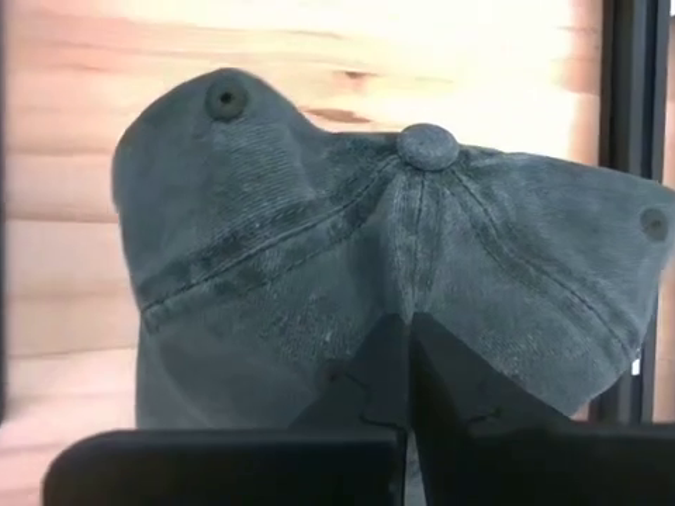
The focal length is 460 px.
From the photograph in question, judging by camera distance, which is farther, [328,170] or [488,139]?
[488,139]

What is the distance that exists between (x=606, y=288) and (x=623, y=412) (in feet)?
0.47

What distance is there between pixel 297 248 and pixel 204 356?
0.04 meters

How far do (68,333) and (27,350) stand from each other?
0.02 metres

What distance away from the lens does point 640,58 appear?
8.23 inches

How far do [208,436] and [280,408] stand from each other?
3.16 inches

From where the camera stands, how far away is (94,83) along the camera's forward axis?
0.19 meters

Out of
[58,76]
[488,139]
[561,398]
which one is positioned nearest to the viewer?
[561,398]

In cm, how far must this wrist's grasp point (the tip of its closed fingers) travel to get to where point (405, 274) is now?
1.5

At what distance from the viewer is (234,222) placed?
0.12 m

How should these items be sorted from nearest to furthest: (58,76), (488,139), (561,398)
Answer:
(561,398) < (58,76) < (488,139)

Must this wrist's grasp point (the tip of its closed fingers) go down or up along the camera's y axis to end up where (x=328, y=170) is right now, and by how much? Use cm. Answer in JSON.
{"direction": "up", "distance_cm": 4.1}

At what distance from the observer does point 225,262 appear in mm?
114

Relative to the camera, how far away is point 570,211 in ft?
0.39

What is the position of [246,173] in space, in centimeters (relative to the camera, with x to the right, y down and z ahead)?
(-2.3, -2.0, 11.6)

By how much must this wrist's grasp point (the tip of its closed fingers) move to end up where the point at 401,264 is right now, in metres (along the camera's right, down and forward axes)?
(0.000, -0.017, 0.006)

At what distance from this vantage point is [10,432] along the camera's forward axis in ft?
0.63

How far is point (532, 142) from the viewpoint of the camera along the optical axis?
0.22 meters

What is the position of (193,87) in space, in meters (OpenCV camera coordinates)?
(-0.037, -0.042, 0.119)

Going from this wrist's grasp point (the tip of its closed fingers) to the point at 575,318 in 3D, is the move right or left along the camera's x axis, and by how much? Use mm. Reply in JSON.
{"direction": "right", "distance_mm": 44}

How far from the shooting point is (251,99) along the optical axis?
0.386 feet

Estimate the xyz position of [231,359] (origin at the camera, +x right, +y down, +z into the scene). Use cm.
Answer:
(-2.6, 2.6, 11.4)

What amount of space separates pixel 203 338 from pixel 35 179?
0.12 metres

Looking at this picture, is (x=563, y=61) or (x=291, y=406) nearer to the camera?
(x=291, y=406)

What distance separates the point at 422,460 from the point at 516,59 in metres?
0.20

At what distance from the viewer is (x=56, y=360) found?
0.19 meters
